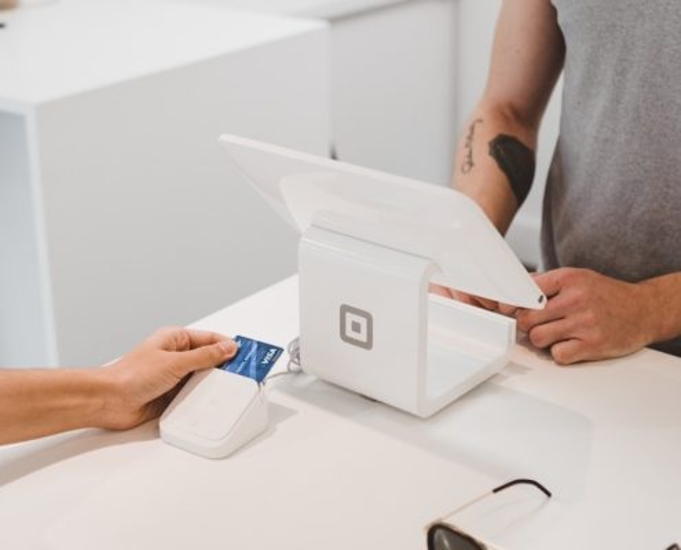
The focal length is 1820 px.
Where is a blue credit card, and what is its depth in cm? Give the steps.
Position in the image: (252, 358)
Edge pixels: (218, 367), (282, 352)
Apparent size = sqrt((282 - 218)^2 + (367 - 352)^2) = 66 px
True size ≈ 6.6 cm
Depth = focal length * true size / apparent size = 1820 * 6.6 / 66 = 182.0 cm
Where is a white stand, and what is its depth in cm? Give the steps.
Position in the image: (392, 325)
Edge pixels: (301, 275), (486, 377)
Apparent size = sqrt((486 - 301)^2 + (377 - 275)^2) = 211 px
True size ≈ 20.7 cm
Depth = focal length * true size / apparent size = 1820 * 20.7 / 211 = 178.5 cm
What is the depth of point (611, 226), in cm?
211.4
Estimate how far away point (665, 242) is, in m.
2.082
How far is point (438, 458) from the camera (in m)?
1.718
